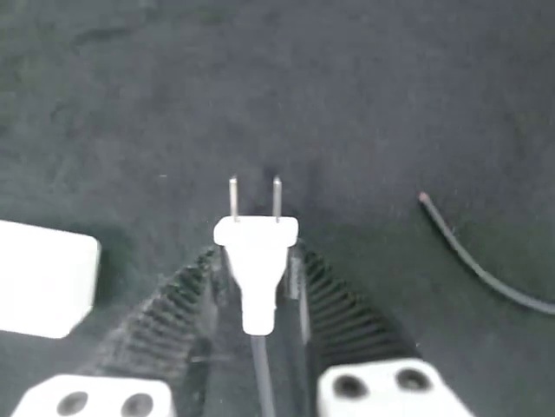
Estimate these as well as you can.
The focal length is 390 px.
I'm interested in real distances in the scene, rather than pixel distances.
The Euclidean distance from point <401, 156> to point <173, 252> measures 0.086 meters.
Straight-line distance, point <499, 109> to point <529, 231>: 0.047 meters.
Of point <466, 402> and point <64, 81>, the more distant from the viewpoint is point <466, 402>.
